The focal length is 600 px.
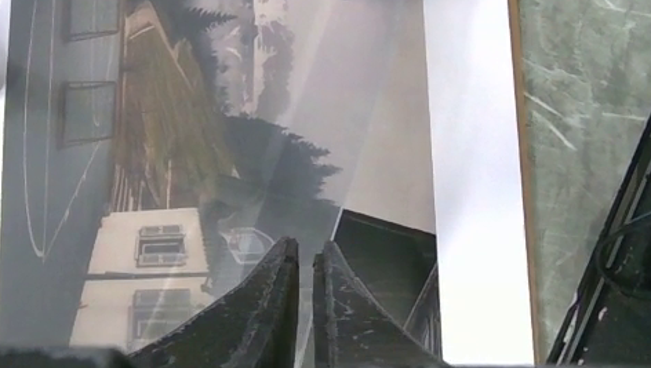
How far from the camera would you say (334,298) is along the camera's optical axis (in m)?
0.101

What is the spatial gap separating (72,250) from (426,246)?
0.581 ft

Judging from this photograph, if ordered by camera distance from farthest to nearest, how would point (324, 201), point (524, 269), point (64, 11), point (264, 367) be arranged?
point (64, 11) → point (324, 201) → point (524, 269) → point (264, 367)

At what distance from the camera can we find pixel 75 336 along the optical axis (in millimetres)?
296

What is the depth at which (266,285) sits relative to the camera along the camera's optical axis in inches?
4.27

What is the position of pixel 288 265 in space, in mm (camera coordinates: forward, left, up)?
(122, 7, -17)

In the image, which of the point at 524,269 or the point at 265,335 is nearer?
the point at 265,335

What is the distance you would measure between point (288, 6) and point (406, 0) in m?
0.057

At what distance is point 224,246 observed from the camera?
0.284m

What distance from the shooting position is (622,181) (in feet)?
0.830

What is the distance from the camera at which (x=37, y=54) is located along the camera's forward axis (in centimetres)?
32.0

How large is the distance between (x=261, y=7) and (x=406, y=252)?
139 millimetres

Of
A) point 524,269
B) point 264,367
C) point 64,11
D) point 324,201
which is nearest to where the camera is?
point 264,367

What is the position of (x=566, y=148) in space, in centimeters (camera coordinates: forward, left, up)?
(25.9, -10.5, 1.6)

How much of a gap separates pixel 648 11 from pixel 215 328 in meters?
0.252

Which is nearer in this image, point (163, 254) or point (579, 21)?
point (579, 21)

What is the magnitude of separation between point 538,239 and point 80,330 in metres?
0.223

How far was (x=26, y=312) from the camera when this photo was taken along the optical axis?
0.998 ft

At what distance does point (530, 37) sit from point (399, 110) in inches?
2.66

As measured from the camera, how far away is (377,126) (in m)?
0.275

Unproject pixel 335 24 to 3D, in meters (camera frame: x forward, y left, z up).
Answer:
(0.285, -0.005, 0.077)

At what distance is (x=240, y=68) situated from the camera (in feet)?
0.962

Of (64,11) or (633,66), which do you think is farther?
(64,11)
